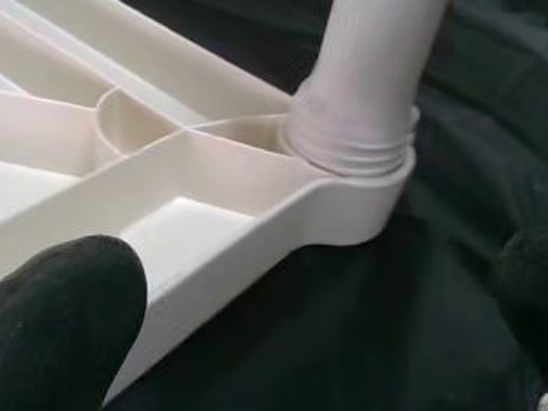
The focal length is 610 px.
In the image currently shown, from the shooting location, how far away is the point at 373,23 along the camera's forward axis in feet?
0.686

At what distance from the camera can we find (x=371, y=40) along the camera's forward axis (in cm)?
21.2

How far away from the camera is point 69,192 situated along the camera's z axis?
0.179m

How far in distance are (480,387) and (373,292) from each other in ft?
0.167

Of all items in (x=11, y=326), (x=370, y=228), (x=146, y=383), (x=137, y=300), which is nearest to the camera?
(x=11, y=326)

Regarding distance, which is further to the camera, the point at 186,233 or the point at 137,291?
the point at 186,233

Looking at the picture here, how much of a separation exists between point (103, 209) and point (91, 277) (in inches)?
4.71

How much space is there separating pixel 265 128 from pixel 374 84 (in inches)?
2.09

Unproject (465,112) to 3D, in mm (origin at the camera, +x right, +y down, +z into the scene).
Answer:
(115, -55, 363)

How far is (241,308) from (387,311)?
5.5cm

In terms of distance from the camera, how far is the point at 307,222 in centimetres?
23.4

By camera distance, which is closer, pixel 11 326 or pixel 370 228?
pixel 11 326

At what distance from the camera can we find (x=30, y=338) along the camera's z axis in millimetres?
67

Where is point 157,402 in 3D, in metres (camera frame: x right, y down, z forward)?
(-0.035, 0.059, 0.178)

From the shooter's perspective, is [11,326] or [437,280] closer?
[11,326]

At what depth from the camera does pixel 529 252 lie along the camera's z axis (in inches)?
3.55

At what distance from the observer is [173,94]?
0.903 feet

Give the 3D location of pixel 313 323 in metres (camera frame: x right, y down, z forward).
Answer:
(0.014, 0.043, 0.216)

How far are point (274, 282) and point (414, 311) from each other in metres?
0.054

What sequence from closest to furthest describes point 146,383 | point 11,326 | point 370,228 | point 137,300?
point 11,326
point 137,300
point 146,383
point 370,228

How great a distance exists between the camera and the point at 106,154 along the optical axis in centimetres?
22.6

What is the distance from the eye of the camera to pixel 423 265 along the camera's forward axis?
248 millimetres

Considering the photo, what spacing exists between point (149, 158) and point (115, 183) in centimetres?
1.7
